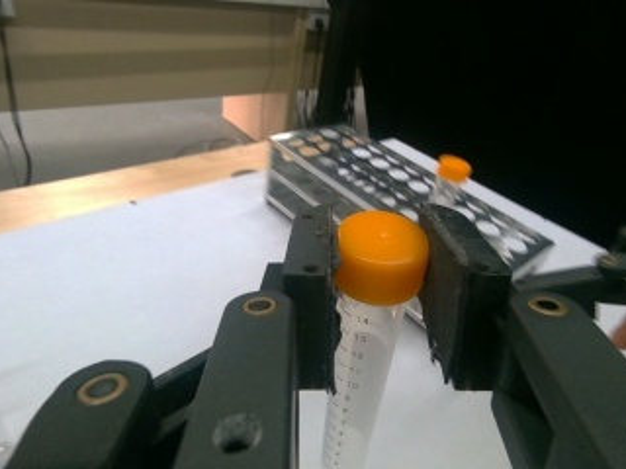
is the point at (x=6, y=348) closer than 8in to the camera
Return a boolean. false
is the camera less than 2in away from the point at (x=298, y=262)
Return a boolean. false
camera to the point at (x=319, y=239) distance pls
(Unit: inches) 3.7in
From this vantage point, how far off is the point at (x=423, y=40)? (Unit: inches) 49.1in
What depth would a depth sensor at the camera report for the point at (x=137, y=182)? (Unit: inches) 18.7in
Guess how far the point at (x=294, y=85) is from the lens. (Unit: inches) 69.3in
